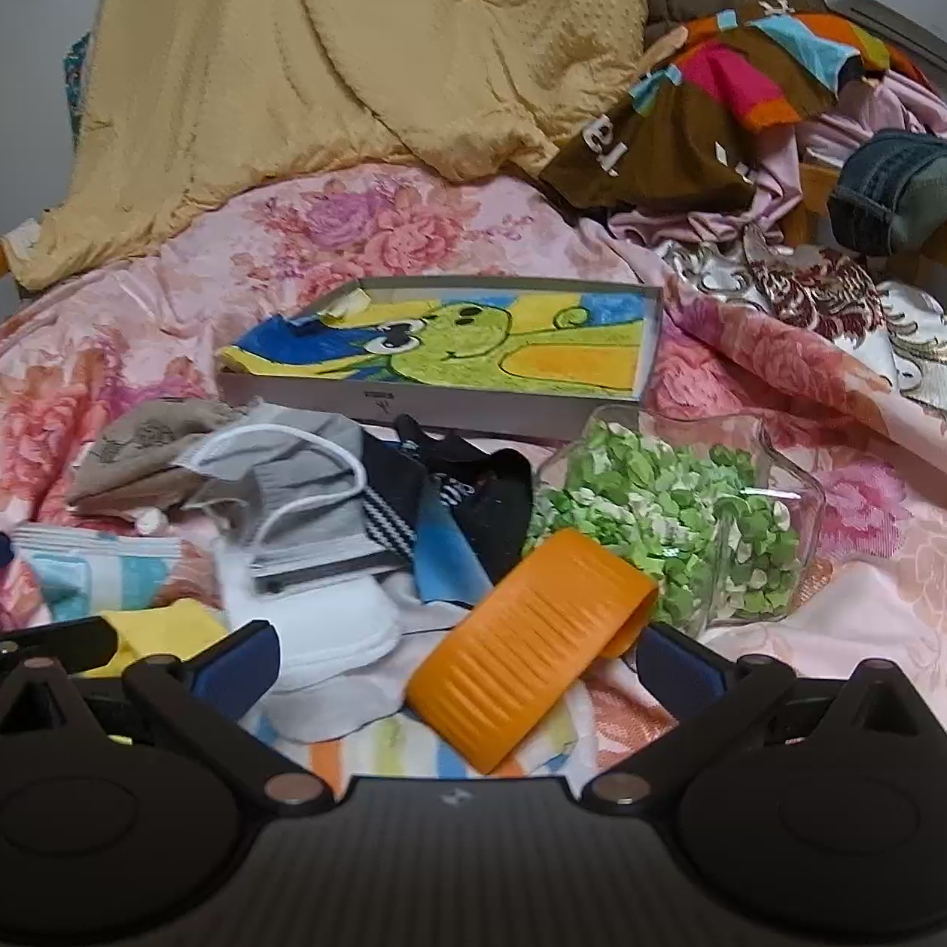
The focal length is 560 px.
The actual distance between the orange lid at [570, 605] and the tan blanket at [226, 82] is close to 1.101 meters.
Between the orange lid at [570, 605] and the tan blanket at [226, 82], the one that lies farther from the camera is the tan blanket.
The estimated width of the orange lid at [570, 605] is 0.040 meters.
